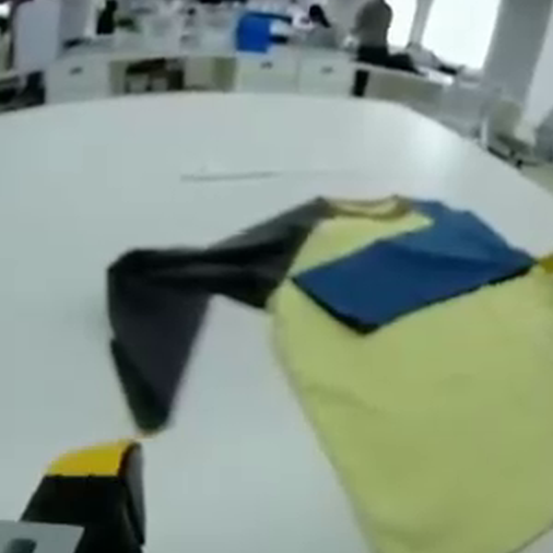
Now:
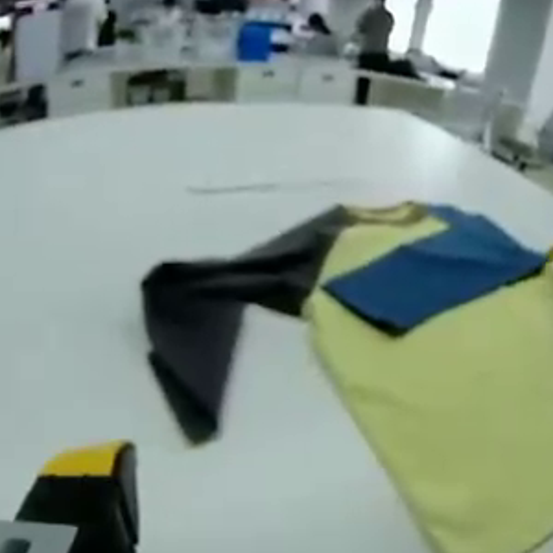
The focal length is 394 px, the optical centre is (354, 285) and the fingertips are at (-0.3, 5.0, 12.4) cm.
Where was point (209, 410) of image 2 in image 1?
[162, 402]
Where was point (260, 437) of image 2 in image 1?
[213, 433]
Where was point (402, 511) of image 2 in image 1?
[351, 519]
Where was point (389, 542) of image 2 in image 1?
[338, 551]
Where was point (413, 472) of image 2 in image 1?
[368, 479]
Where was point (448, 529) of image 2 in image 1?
[401, 540]
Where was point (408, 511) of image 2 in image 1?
[357, 519]
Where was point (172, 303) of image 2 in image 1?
[137, 291]
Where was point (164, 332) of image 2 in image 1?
[126, 321]
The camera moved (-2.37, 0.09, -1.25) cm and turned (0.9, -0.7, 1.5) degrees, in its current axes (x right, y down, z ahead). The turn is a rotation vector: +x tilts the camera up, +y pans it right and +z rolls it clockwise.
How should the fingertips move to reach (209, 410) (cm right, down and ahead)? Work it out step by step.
Same point in image 1: (162, 402)
Lens distortion: too large to triangulate
Depth ≈ 24.4 cm
Right of the camera ≈ -9.8 cm
Down from the camera ≈ 8.5 cm
Offset = (right, down, depth) − fingertips = (-9.8, 8.5, 24.4) − (-0.3, 5.0, 12.4) = (-9.5, 3.5, 12.0) cm
Between the fingers? no
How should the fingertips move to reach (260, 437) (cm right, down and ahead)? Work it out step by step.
Same point in image 1: (213, 433)
Lens distortion: too large to triangulate
Depth ≈ 24.0 cm
Right of the camera ≈ -6.1 cm
Down from the camera ≈ 10.0 cm
Offset = (right, down, depth) − fingertips = (-6.1, 10.0, 24.0) − (-0.3, 5.0, 12.4) = (-5.8, 5.0, 11.6) cm
Between the fingers? no
